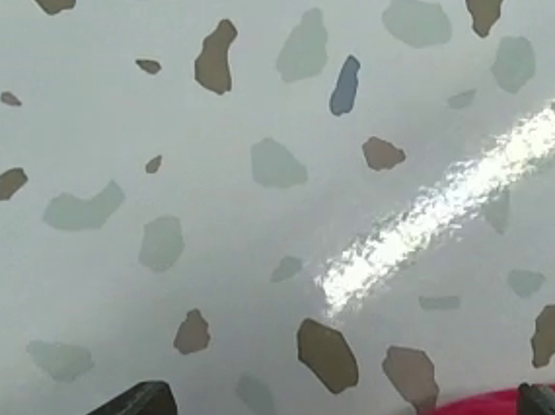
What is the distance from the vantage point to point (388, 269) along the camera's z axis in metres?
0.195

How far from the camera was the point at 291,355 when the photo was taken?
0.191 meters

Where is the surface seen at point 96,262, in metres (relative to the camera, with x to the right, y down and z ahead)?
(-0.044, 0.014, 0.194)

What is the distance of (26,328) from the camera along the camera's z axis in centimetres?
19.2

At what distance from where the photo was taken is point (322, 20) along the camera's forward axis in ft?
0.671

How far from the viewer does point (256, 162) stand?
0.199 meters

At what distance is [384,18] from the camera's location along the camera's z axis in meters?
0.205

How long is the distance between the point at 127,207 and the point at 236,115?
0.117ft

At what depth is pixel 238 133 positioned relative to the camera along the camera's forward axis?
20.0cm

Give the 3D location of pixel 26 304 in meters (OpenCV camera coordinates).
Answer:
(-0.060, 0.024, 0.193)

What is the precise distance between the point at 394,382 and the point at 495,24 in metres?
0.100

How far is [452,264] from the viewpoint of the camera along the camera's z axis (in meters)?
0.195

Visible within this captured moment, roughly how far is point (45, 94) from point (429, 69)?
9.8cm

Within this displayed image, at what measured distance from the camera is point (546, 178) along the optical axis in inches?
7.82

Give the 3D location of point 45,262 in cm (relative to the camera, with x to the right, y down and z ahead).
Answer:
(-5.6, 1.4, 19.4)

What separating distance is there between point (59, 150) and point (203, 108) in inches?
1.45

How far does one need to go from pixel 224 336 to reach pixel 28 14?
0.094 m
